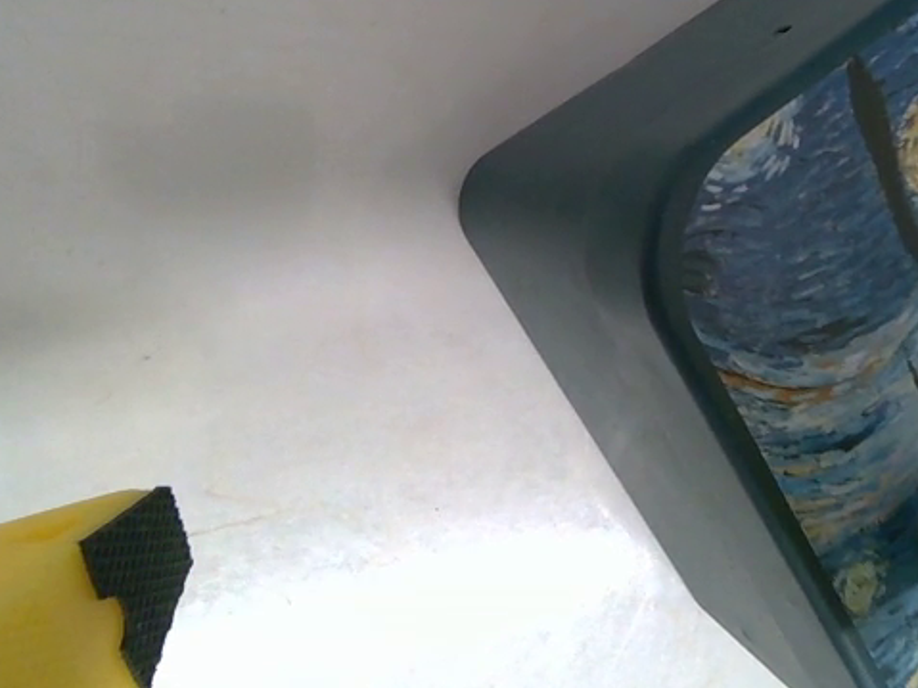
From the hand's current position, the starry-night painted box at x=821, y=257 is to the right.
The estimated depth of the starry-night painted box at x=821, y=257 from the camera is 81 millimeters.
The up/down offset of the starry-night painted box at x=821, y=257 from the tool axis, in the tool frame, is 36 millimeters up.
